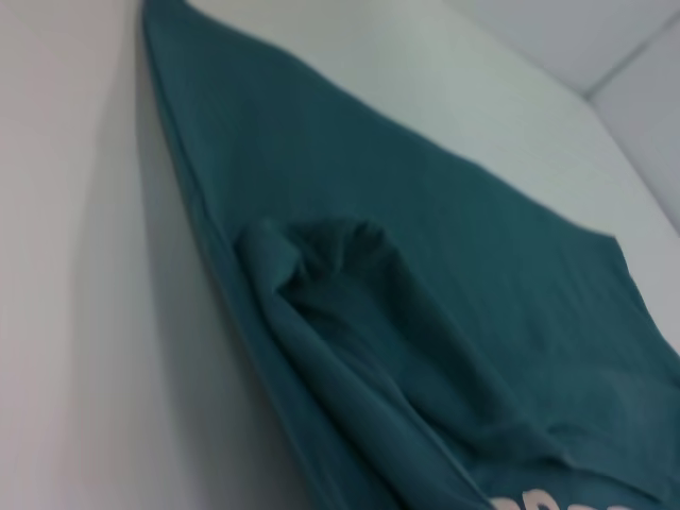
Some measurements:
Which one is closer to the lens, the spot at pixel (496, 210) or the spot at pixel (426, 364), in this image?
Answer: The spot at pixel (426, 364)
Say the depth of the spot at pixel (262, 215).
Answer: 341 mm
Given the spot at pixel (319, 75) and the spot at pixel (621, 65), return the one closer to the camera.
Answer: The spot at pixel (319, 75)
How far into the scene is the spot at pixel (588, 180), counting from the camera?
Answer: 791 mm
Give me the range from the camera to the spot at pixel (415, 218).
Answer: 447 mm
